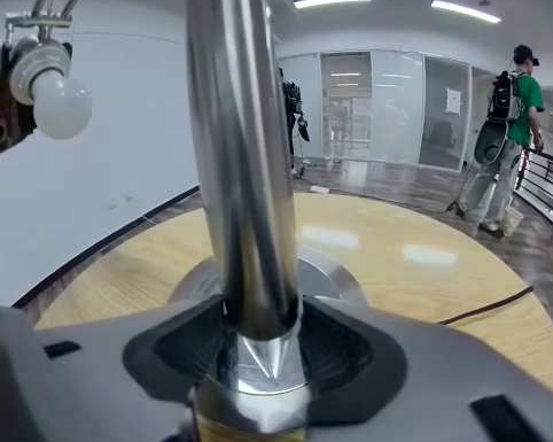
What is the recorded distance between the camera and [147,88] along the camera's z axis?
1.434 metres

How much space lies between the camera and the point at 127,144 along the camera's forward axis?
1435mm

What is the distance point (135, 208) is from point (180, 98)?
1648 millimetres

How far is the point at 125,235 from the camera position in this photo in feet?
4.931

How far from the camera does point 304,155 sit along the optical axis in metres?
4.340

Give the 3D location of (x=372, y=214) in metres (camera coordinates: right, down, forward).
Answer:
(0.175, -0.011, 0.300)

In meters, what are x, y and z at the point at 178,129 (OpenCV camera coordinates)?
(-1.342, -1.277, 1.985)

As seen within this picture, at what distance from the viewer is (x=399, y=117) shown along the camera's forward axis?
3.001m

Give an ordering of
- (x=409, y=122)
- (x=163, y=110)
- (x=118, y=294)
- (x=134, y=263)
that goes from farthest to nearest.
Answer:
(x=409, y=122), (x=163, y=110), (x=134, y=263), (x=118, y=294)

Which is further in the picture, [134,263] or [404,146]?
[404,146]

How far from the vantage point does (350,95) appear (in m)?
3.222

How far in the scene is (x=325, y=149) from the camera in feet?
13.320

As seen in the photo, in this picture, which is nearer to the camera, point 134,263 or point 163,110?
point 134,263

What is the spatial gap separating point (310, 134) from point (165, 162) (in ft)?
11.177

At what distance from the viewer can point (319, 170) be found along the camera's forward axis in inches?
120.47

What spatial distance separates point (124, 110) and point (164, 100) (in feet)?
1.916

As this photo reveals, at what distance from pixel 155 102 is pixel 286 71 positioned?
3.387 meters
